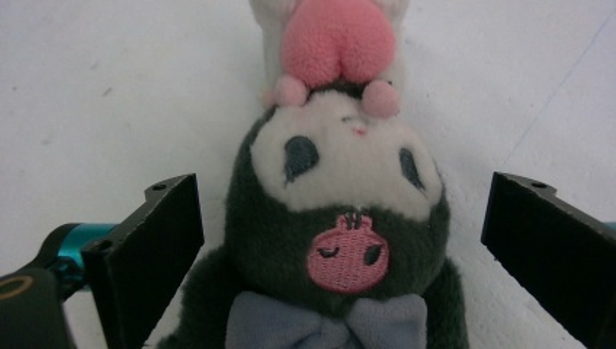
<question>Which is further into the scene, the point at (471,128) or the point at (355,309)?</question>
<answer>point at (471,128)</answer>
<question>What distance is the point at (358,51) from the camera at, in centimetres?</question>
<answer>7.5</answer>
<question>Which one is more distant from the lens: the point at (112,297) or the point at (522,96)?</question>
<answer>point at (522,96)</answer>
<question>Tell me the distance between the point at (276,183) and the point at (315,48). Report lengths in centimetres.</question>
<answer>3.4</answer>
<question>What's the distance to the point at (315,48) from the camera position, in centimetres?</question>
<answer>7.6</answer>
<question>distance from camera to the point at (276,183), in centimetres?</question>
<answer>6.9</answer>
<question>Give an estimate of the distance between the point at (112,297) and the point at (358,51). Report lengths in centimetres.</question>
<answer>7.3</answer>
